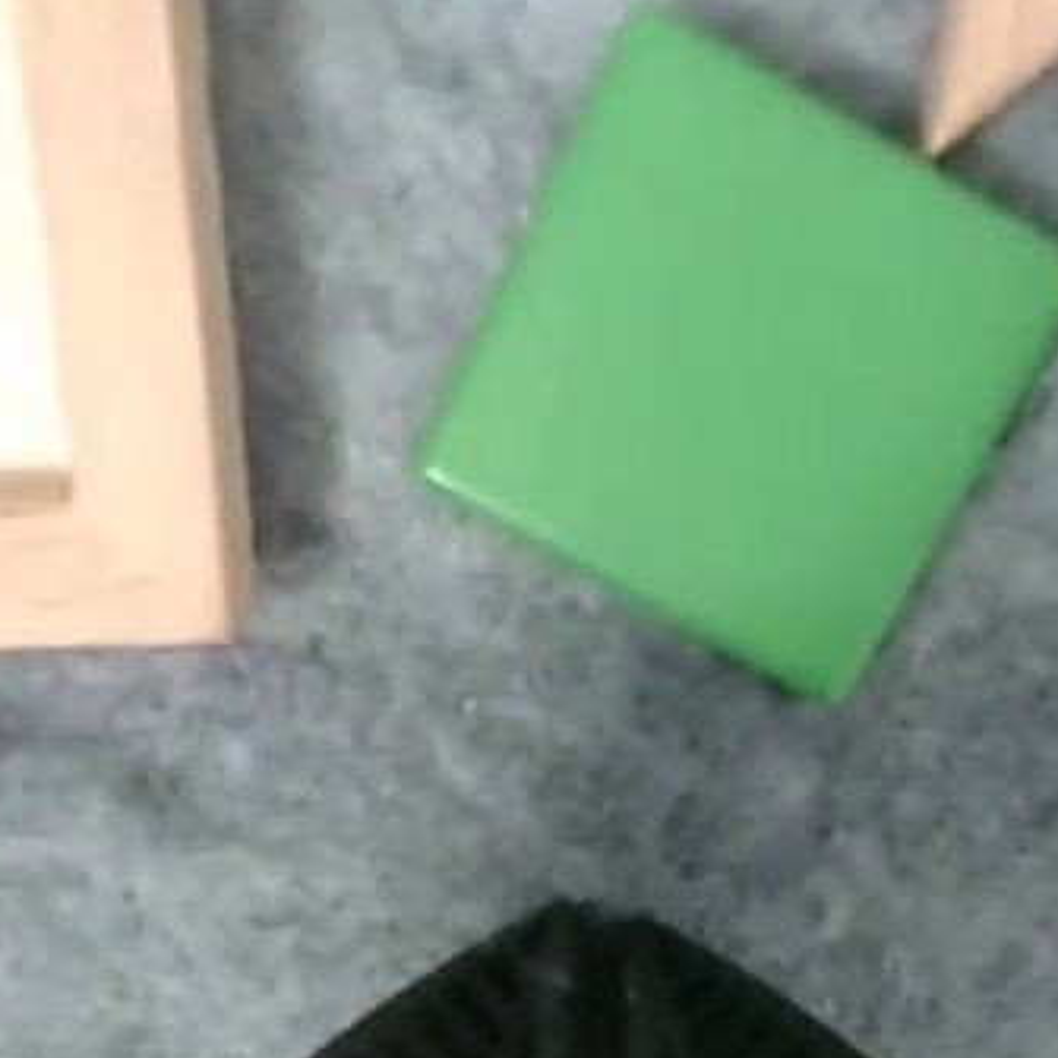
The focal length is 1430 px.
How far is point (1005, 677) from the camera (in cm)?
11.1
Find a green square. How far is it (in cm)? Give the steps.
Position in the image: (759, 342)
Edges: (609, 583), (873, 130)
Apparent span = sqrt((873 - 609)^2 + (583 - 130)^2) = 524 px
Physical span: about 3.4 cm
Depth = focal length * physical span / apparent span = 1430 * 3.4 / 524 = 9.3 cm
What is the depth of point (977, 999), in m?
0.12
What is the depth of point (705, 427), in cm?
9.7
